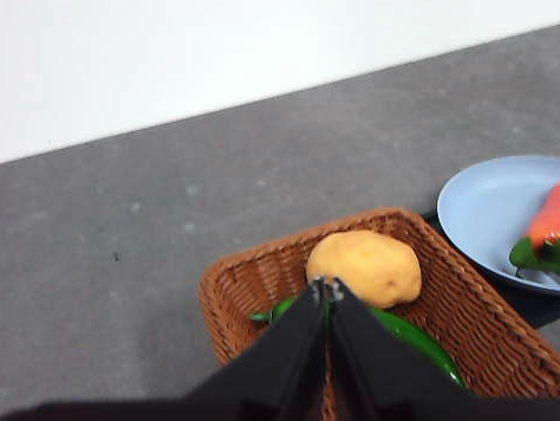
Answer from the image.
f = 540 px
Where along the depth axis is the spot at (138, 150), counting from the camera (cm)? A rough figure will do. Digits only. -> 73
What depth does the camera see the spot at (551, 326) at (cm)? A rough figure will do. Digits only. -> 42
What's the straight distance from the wicker basket at (247, 305) over to the spot at (551, 326) (cm)? A rough figure will do. Digits only. -> 24
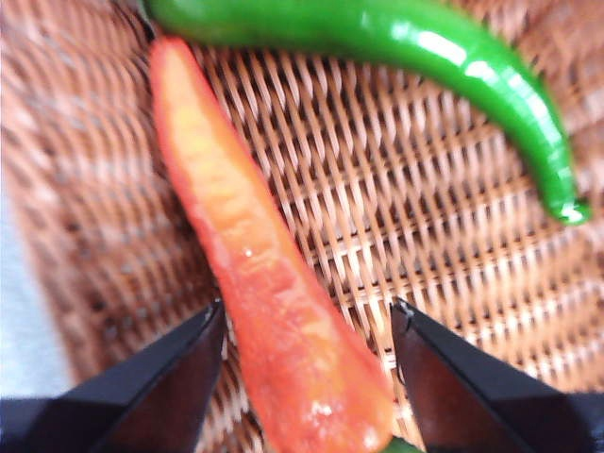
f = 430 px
Where along the depth axis is the carrot at (254, 283), counting from the camera (cm)? A rough figure will do. Digits only. -> 13
What depth does the camera see the spot at (78, 299) at (cm)? A rough figure will do. Digits only. -> 11
What's the straight distance from the spot at (468, 239) over to the carrot at (254, 283) (cm)? A rough figure will do. Digits only. -> 8
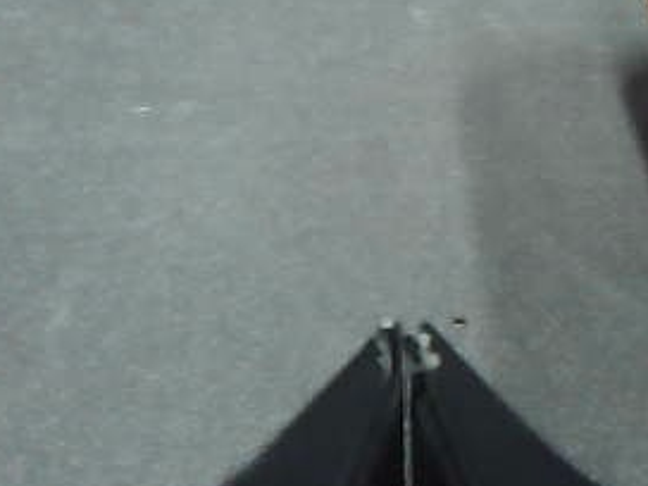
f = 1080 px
Where along the depth axis is the spot at (189, 277), counting from the camera (cm)? A rough figure will do. Digits only. -> 33
What depth does the camera see the spot at (453, 172) at (cm)? A rough figure will do. Digits only. -> 36
What's the straight distance from the spot at (189, 277) over to the spot at (298, 403) (cm)? A rough figure will do. Digits only. -> 6
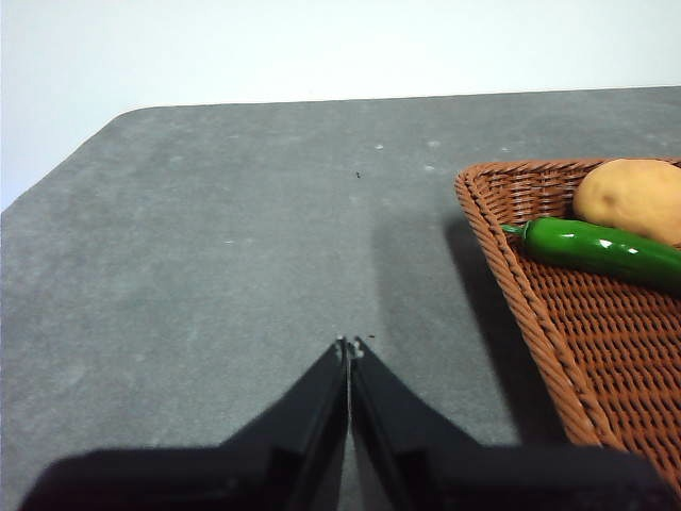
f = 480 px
Where along the depth axis is the wicker basket at (532, 309), counting from the camera (cm)? A rough figure will do. Digits only. -> 23
What depth does the camera see the spot at (644, 357) at (cm)? A rough figure will do. Digits only. -> 26
What's the straight distance from the spot at (590, 412) over to the wicker basket at (532, 309) (cm)? A rough figure will do. Digits only. -> 6
